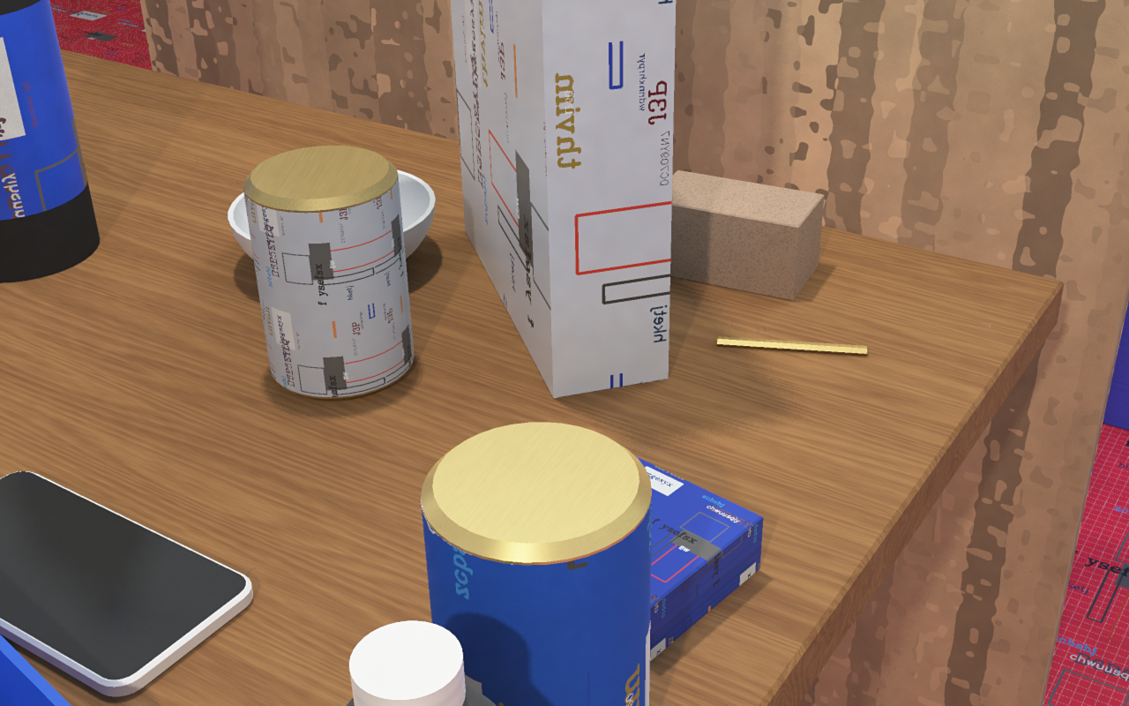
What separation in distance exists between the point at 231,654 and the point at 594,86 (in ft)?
0.94

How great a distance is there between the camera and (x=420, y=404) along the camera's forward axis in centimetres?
68.3

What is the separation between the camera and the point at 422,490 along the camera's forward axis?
440 millimetres

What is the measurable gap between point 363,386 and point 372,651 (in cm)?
32.6

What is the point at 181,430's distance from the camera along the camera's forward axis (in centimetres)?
66.8

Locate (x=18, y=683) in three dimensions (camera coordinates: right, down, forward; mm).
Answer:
(-190, 115, 479)

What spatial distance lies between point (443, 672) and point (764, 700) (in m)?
0.18

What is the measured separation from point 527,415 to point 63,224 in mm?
327

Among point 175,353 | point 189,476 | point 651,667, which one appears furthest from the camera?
point 175,353

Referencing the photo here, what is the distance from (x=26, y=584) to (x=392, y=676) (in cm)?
26.3

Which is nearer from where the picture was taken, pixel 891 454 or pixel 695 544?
pixel 695 544

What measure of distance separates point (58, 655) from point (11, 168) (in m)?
0.36

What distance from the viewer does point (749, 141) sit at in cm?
103.6

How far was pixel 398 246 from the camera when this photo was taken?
26.36 inches

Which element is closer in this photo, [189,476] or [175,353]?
[189,476]

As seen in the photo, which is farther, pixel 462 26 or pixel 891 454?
pixel 462 26

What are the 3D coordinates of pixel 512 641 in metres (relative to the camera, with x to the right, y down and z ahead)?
(-0.016, 0.089, 0.425)

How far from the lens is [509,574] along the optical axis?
16.22 inches

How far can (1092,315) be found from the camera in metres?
0.95

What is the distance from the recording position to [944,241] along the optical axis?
984 millimetres

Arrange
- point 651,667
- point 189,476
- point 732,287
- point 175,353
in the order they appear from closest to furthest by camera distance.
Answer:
point 651,667
point 189,476
point 175,353
point 732,287

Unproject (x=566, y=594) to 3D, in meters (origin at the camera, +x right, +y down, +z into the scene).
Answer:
(0.001, 0.073, 0.416)

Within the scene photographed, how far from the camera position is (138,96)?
1.08 metres
